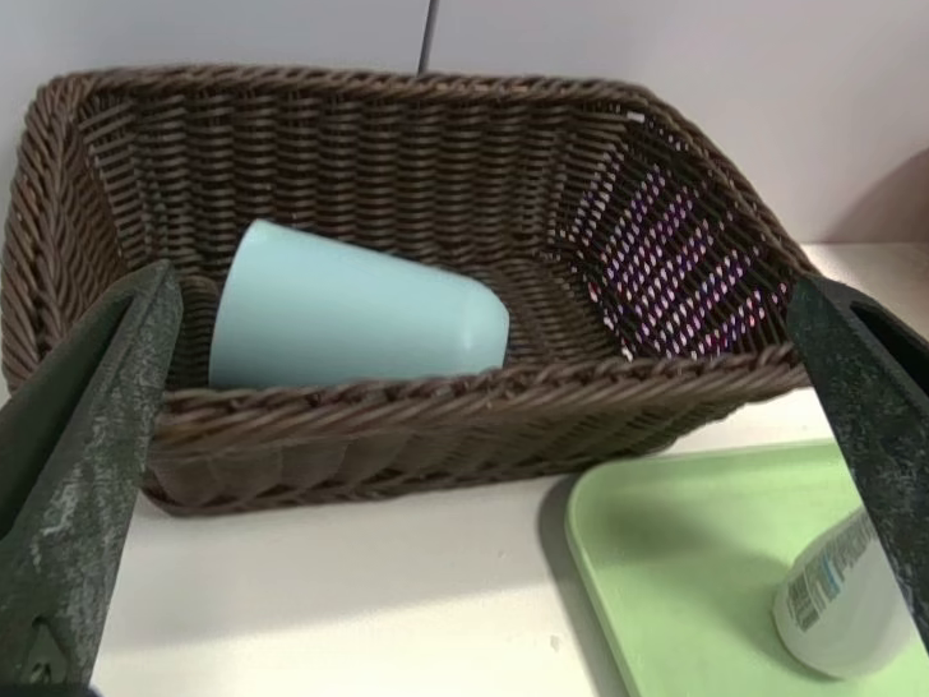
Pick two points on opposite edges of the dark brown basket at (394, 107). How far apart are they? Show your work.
True size: about 19.0 cm
Edges: (408, 74), (408, 493)
Apparent size = 493 - 74 = 419 px
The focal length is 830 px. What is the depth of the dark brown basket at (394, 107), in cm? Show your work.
Depth = focal length * true size / apparent size = 830 * 19.0 / 419 = 37.6 cm
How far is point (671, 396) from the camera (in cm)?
27.0
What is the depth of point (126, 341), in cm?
9.9
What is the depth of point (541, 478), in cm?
35.5
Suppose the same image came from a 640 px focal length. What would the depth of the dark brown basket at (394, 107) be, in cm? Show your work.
Depth = focal length * true size / apparent size = 640 * 19.0 / 419 = 29.0 cm
